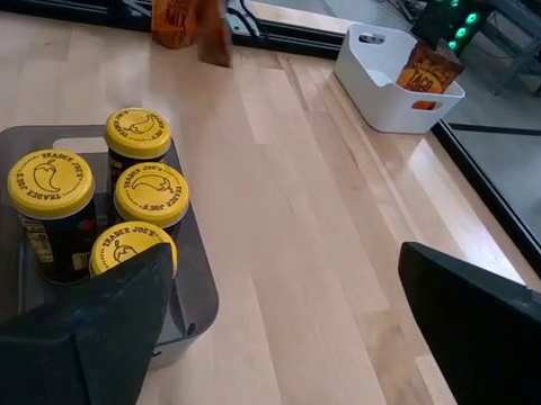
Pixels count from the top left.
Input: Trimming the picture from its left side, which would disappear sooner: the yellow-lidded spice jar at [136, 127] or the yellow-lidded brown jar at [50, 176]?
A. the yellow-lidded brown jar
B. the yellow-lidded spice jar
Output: A
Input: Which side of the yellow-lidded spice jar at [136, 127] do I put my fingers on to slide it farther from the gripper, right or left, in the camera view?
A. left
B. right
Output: B
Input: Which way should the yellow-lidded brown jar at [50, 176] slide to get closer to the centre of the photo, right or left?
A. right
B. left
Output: A
